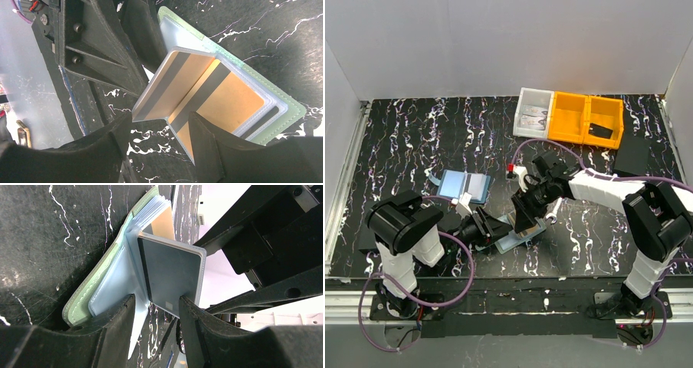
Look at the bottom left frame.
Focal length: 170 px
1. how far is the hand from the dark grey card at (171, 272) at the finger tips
3.0 cm
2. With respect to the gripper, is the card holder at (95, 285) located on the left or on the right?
left
